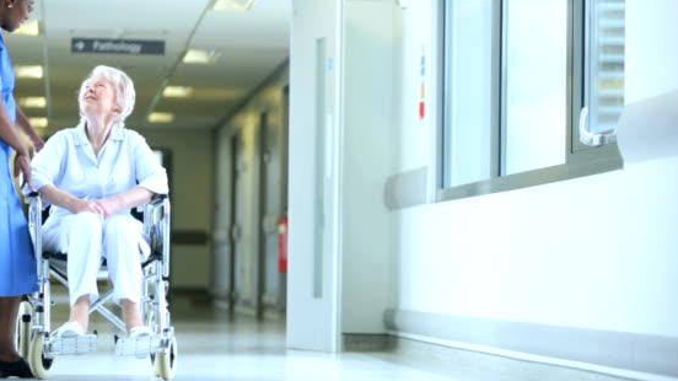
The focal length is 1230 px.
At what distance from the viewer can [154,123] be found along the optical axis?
20.6 m

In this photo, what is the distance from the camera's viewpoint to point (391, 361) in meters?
6.21

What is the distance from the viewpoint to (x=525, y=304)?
4.88 meters

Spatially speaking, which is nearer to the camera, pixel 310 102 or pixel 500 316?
pixel 500 316

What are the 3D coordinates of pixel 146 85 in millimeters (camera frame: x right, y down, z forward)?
(-2426, -1325, 15501)

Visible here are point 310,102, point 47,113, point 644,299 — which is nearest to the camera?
point 644,299

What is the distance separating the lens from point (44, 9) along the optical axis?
1034 centimetres

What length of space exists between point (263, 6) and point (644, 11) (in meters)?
6.48

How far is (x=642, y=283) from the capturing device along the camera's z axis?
3754mm

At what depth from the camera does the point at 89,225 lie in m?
4.38

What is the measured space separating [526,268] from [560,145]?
0.81 metres

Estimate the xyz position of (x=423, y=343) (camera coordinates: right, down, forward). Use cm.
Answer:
(44, 81, 647)

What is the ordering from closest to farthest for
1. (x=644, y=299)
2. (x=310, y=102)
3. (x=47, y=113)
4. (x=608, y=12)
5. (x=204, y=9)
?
1. (x=644, y=299)
2. (x=608, y=12)
3. (x=310, y=102)
4. (x=204, y=9)
5. (x=47, y=113)

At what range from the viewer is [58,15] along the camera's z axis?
10.7 m

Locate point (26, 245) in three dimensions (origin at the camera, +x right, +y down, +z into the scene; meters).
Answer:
(-1.16, 0.20, 4.58)

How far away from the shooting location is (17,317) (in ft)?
16.8

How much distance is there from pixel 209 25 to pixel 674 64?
7.81 metres

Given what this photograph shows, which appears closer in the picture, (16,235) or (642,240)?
(642,240)

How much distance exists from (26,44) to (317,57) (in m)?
6.00

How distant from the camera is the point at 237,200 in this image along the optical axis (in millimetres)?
18395

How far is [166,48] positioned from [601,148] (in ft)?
28.3

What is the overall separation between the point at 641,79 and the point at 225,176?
53.8 feet

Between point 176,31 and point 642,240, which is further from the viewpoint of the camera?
point 176,31
